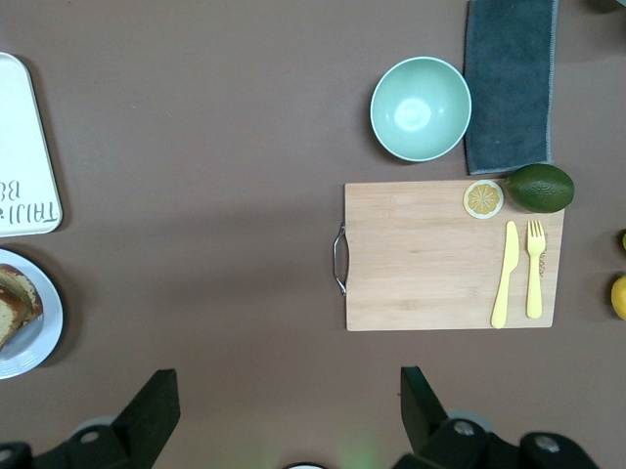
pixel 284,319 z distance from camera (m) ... 0.618
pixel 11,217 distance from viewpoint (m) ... 0.594
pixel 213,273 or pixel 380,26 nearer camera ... pixel 380,26
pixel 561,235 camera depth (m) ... 0.576
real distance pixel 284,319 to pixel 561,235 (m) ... 0.453
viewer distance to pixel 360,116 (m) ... 0.550
